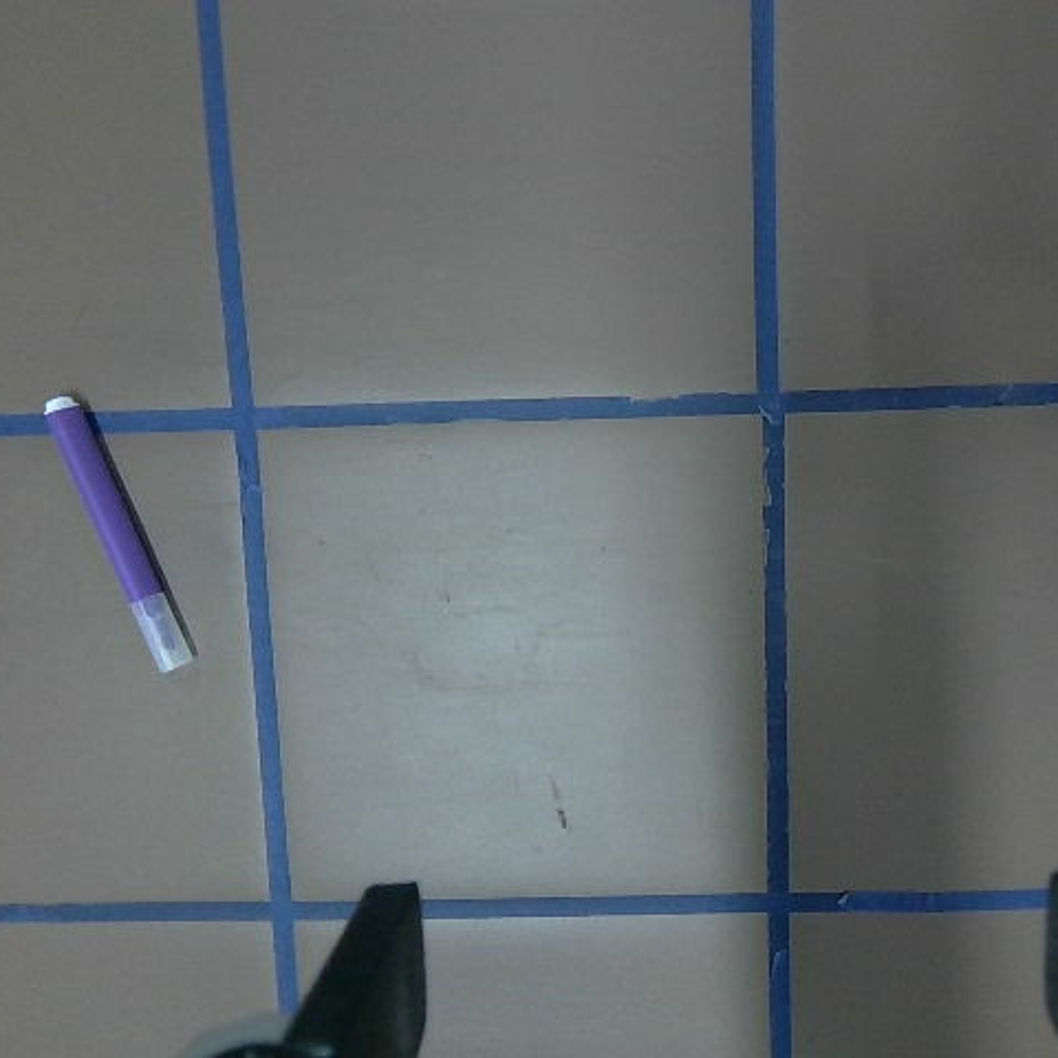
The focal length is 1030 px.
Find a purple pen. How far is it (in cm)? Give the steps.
Position in the image: (115, 530)
Edge pixels: (56, 397), (177, 666)
Apparent span = sqrt((177 - 56)^2 + (666 - 397)^2) = 295 px
True span ≈ 13.6 cm
Depth = focal length * true span / apparent span = 1030 * 13.6 / 295 = 47.5 cm
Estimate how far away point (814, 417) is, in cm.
46.2
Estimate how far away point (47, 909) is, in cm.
52.0
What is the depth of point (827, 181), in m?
0.443
